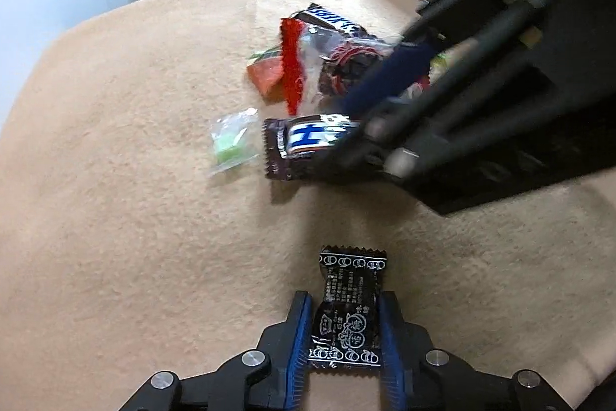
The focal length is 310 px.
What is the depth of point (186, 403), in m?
0.062
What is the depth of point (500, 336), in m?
0.126
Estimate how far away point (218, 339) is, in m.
0.109
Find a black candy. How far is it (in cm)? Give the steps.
Pixel: (349, 314)
Edge pixels: (343, 370), (355, 247)
Span in pixels = √((355 - 343)² + (370 - 247)²) = 124 px
Actual span ≈ 5.1 cm
Distance from the camera = focal length × actual span / span in pixels = 310 × 5.1 / 124 = 12.8 cm
